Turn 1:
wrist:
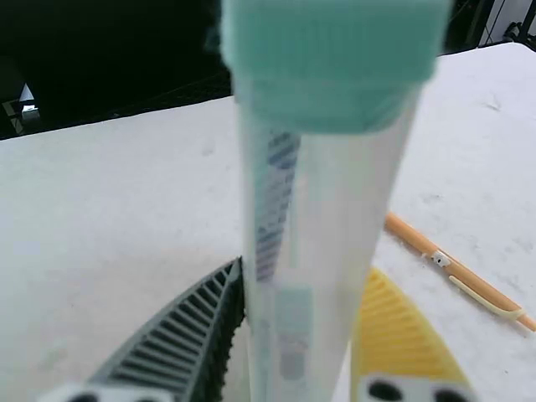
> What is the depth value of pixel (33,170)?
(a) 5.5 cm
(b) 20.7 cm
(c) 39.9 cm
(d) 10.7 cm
c
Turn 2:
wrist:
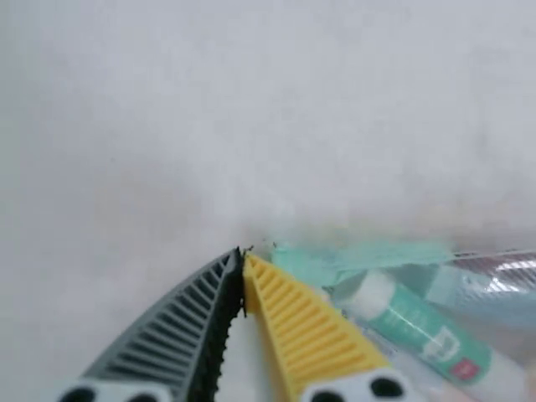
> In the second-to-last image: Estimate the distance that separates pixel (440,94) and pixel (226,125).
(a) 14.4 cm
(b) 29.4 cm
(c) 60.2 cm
b
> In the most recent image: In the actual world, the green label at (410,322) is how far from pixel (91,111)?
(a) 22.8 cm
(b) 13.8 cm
b
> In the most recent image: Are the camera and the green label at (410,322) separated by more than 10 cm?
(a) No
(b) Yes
b
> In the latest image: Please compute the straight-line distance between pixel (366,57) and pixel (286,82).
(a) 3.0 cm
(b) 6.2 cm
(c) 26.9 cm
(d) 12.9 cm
a
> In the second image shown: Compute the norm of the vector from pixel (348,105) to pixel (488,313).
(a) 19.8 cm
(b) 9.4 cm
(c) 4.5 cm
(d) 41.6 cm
b
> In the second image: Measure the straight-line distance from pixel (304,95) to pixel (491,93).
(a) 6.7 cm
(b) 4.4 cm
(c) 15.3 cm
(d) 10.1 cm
a
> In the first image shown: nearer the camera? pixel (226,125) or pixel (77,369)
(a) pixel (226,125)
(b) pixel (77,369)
b
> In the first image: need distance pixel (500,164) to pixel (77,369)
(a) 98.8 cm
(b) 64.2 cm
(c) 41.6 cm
c
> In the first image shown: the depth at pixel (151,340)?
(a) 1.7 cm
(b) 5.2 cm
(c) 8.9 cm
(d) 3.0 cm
c
